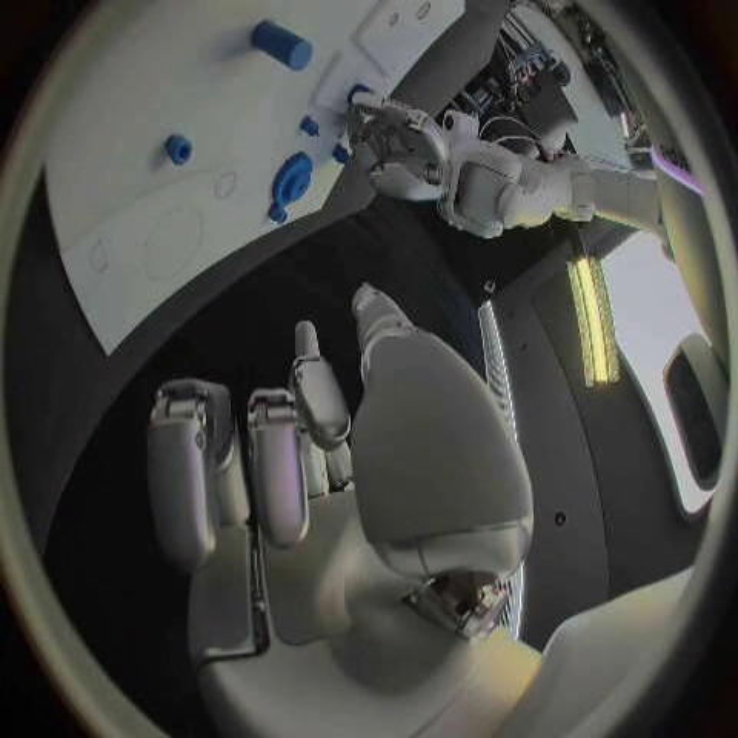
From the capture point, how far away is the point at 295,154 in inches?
7.36

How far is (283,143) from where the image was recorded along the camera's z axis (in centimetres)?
15.9

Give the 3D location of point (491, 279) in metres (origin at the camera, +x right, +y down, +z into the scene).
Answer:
(1.559, -0.866, 2.152)

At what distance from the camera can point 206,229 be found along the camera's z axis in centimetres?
15.3

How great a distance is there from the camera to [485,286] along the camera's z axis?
87.23 inches

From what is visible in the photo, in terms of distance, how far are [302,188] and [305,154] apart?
0.037 meters

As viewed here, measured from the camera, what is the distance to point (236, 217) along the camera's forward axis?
0.182 m

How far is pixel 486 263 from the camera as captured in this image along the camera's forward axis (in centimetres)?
209.5

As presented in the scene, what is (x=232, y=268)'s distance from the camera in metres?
0.266

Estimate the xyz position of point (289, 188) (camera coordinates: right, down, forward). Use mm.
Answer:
(-90, -177, 209)

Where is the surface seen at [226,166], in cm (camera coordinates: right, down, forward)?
(-11.7, -13.9, 12.3)

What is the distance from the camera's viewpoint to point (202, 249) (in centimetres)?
16.5

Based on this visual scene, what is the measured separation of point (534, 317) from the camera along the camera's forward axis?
5.228 ft

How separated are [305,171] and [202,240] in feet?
0.451
